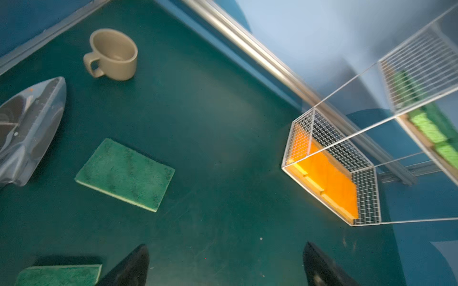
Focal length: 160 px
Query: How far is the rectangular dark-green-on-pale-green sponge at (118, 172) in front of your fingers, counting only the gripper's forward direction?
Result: 14.2 centimetres
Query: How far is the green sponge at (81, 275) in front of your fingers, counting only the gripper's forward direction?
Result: 4.9 centimetres
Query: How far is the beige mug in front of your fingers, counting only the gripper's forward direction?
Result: 26.3 centimetres
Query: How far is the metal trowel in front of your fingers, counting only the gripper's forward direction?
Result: 16.0 centimetres
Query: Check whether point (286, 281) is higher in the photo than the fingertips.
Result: no
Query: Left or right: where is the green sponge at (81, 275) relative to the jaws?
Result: left
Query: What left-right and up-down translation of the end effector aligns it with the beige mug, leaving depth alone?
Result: left: 19.6 centimetres; up: 10.7 centimetres
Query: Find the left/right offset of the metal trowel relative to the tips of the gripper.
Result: left: 25.8 centimetres
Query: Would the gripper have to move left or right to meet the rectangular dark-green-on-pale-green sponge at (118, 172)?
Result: left
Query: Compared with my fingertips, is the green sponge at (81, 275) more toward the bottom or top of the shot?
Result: bottom
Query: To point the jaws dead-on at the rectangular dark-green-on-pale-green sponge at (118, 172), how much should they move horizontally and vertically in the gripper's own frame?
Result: left: 16.5 centimetres; down: 5.0 centimetres
